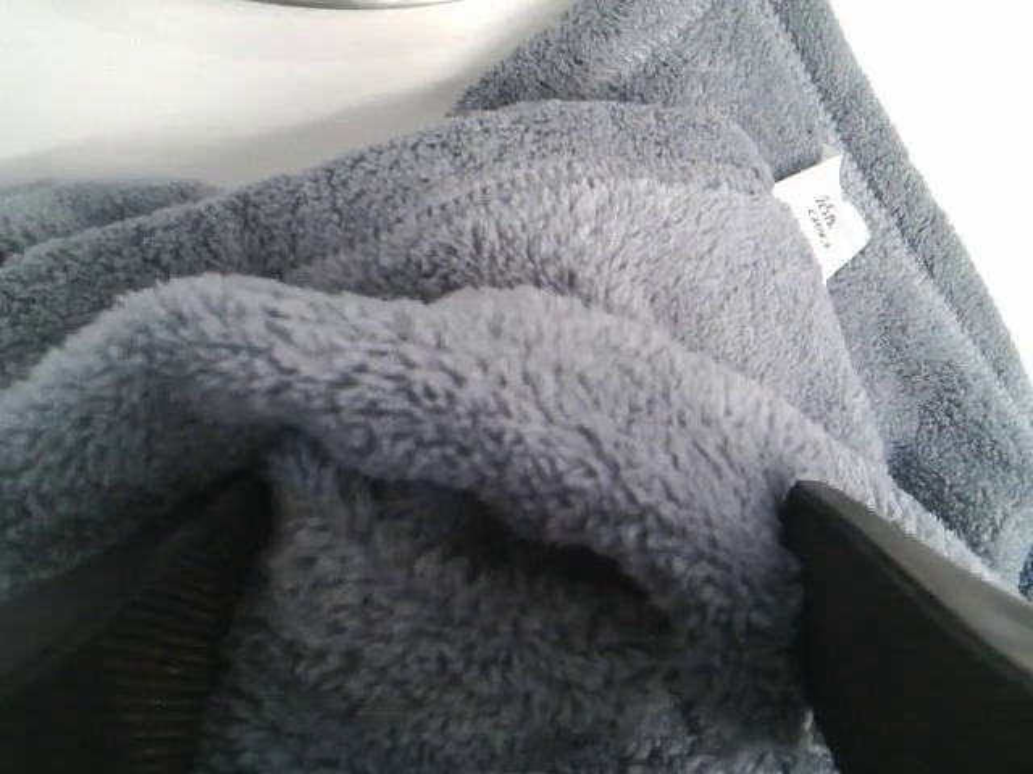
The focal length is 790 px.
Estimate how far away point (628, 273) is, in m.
0.145
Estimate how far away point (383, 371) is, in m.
0.091
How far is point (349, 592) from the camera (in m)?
0.093
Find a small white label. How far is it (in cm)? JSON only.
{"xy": [823, 218], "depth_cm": 21.2}
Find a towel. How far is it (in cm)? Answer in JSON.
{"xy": [533, 370], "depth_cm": 9.6}
